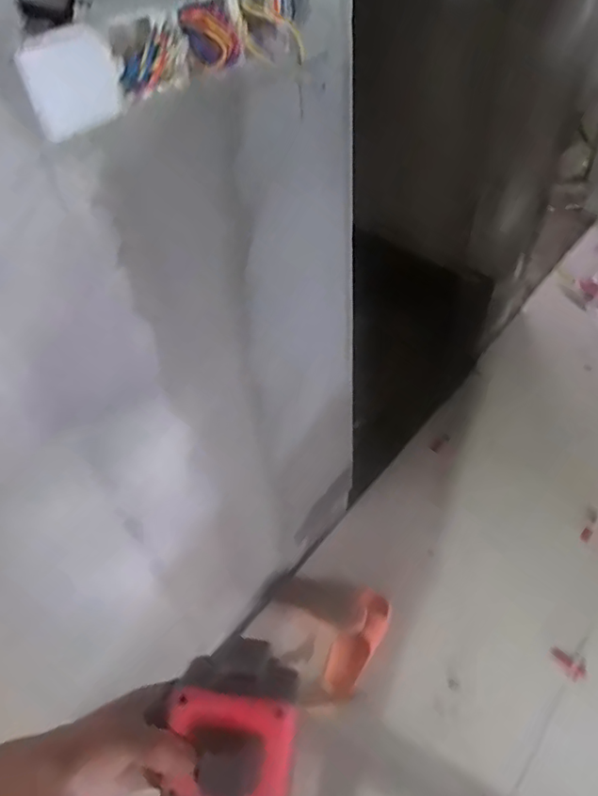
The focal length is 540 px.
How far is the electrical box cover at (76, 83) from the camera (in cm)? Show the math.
Opposite edges: (51, 30), (93, 128)
True span ≈ 10.0 cm
Span in the image = sqrt((93 - 51)^2 + (128 - 30)^2) = 107 px
Distance from the camera = focal length * true span / span in the image = 540 * 10.0 / 107 = 50.5 cm
